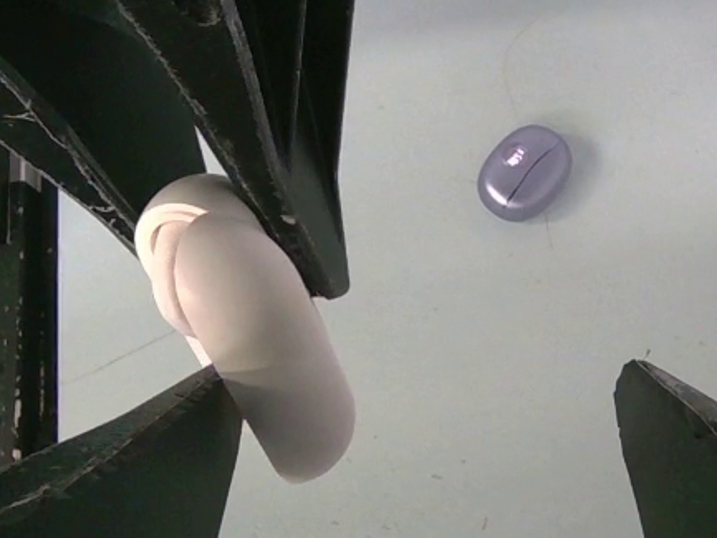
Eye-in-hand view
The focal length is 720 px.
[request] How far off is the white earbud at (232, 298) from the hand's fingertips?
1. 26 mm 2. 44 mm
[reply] 2.
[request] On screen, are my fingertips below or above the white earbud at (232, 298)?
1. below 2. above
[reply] 1.
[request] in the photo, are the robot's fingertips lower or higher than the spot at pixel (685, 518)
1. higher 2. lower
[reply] 1.
